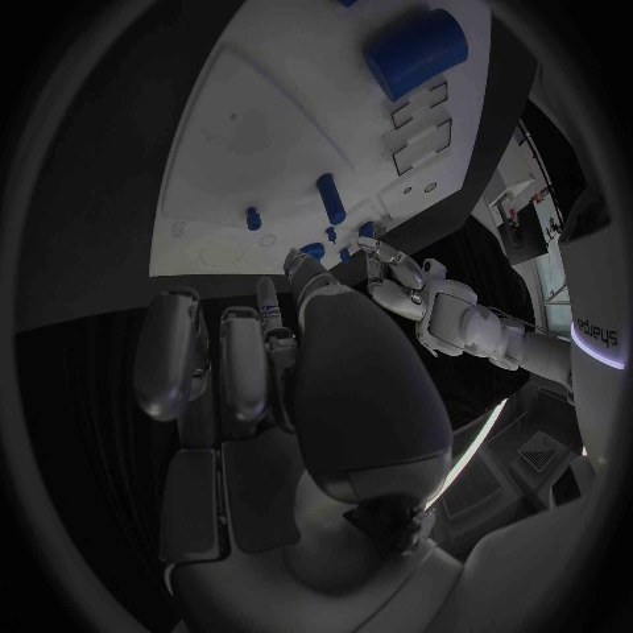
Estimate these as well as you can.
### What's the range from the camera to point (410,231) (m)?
I'd say 0.408 m.

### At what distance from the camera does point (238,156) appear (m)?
I'd estimate 0.096 m.

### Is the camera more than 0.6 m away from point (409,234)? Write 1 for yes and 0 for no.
0

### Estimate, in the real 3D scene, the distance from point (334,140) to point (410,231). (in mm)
378 mm or so.

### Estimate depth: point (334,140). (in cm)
12.5 cm from the camera.

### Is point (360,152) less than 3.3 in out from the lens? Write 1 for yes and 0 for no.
0

